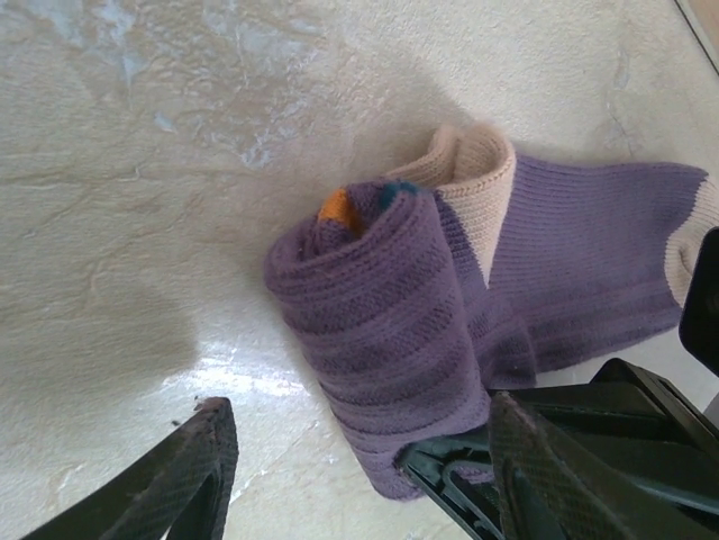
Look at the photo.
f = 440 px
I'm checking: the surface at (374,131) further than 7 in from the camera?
nope
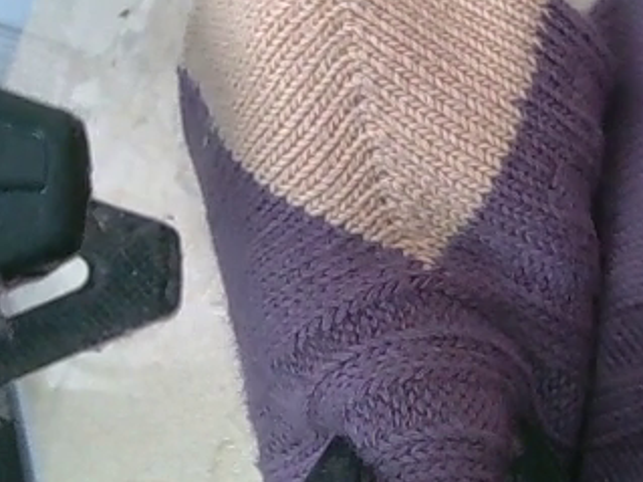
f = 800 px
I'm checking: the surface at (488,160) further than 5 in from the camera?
nope
